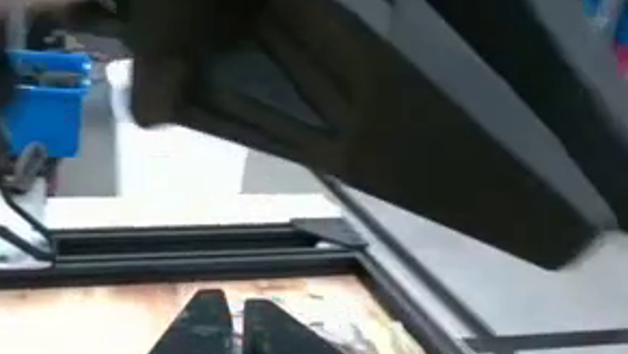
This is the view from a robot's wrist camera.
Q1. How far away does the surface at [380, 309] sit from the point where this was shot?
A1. 61.5 cm

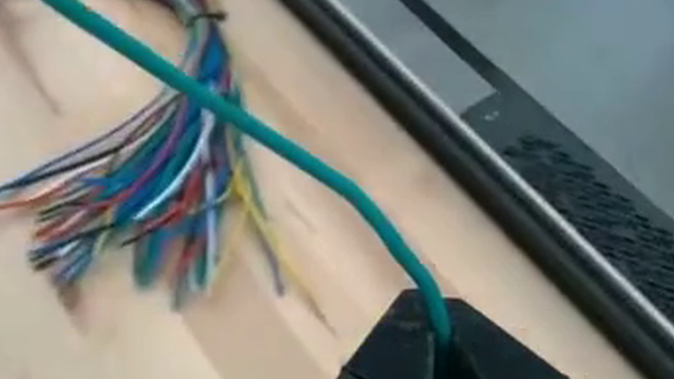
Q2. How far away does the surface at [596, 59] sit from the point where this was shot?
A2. 178.2 cm

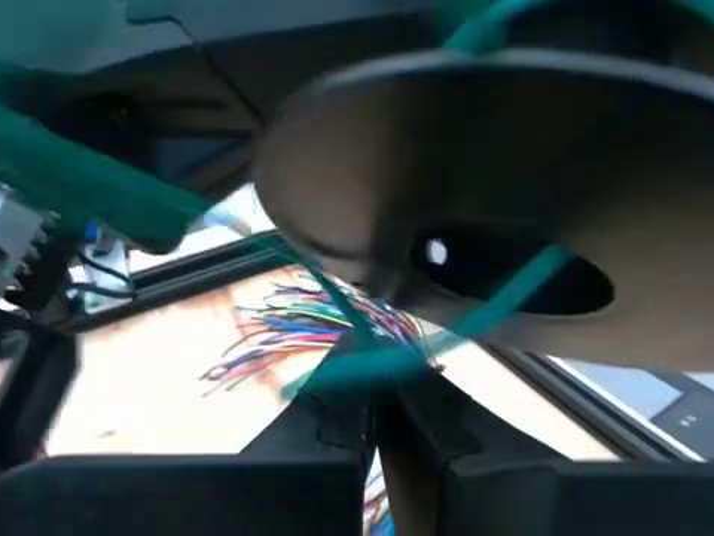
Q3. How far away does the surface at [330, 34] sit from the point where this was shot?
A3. 6.9 cm

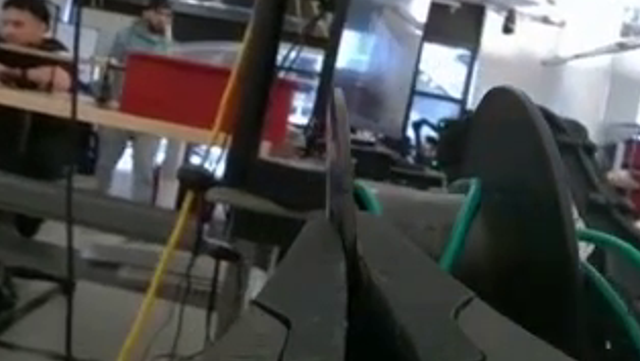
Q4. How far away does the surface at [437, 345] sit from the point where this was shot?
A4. 6.6 cm

